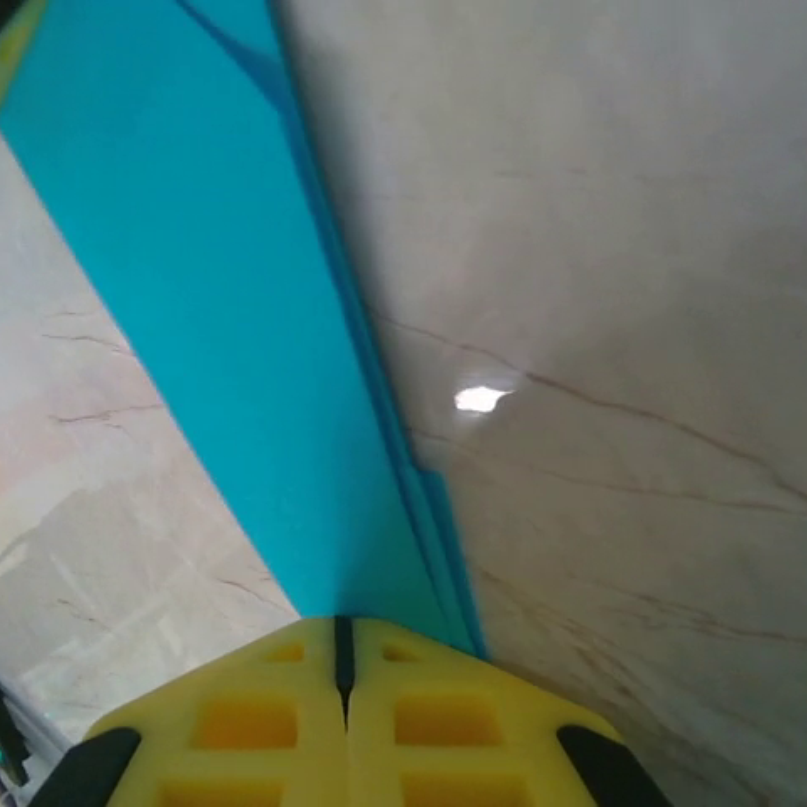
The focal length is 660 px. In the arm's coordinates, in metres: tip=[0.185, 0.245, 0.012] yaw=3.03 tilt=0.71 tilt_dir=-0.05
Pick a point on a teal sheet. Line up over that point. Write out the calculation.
Teal sheet: at (152, 125)
Where the gripper would land: (361, 641)
Error right in the image ≈ -0.031 m
Error up in the image ≈ 0.067 m
Image right, in the arm's axes = (cos(yaw), sin(yaw)) = (cos(3.03), sin(3.03)) = (-0.994, 0.111)
Image up, in the arm's axes = (-sin(yaw), cos(yaw)) = (-0.111, -0.994)
Move = error right * image right + error up * image up = -0.031 * (-0.994, 0.111) + 0.067 * (-0.111, -0.994) = (0.023, -0.070) m
New position = tip + move = (0.185, 0.245) + (0.023, -0.070) = (0.208, 0.175) m
Length of the move = sqrt(0.023^2 + (-0.070)^2) = 0.074 m
Lined up already (within 0.02 m)? 0.074 >= 0.02, so no
